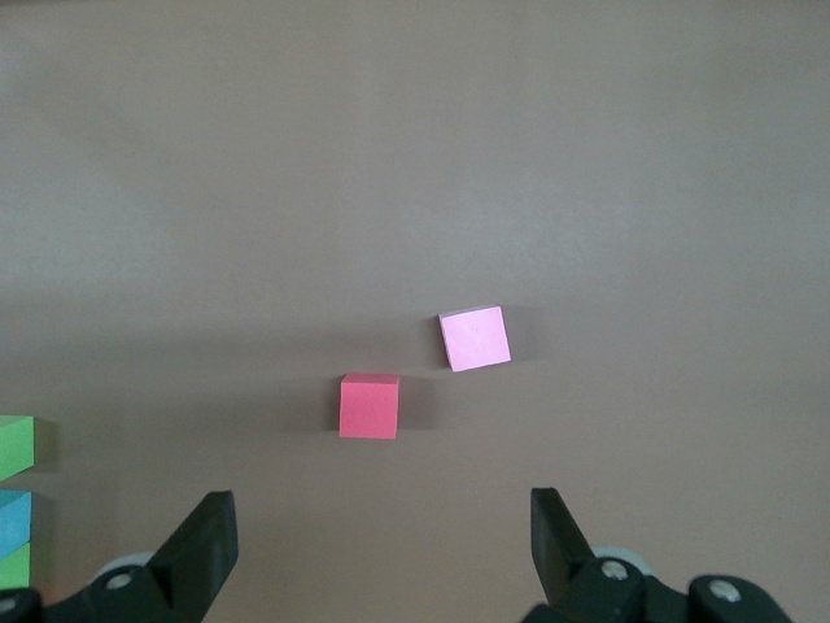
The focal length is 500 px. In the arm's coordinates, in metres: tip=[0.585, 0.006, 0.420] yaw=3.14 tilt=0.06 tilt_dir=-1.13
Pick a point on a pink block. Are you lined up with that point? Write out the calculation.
Pink block: at (367, 395)
Where the gripper would land: (415, 343)
Gap right in the picture ≈ -0.049 m
Gap up in the picture ≈ -0.047 m
Picture right, in the arm's axes = (cos(yaw), sin(yaw)) = (cos(3.14), sin(3.14)) = (-1.000, 0.002)
Picture up, in the arm's axes = (-sin(yaw), cos(yaw)) = (-0.002, -1.000)
Move = gap right × picture right + gap up × picture up = -0.049 × (-1.000, 0.002) + (-0.047) × (-0.002, -1.000) = (0.049, 0.047) m
New position = tip + move = (0.585, 0.006) + (0.049, 0.047) = (0.634, 0.053) m
Distance to move = √(0.049² + 0.047²) = 0.068 m
Lined up (within 0.02 m)? 0.068 ≥ 0.02, so no
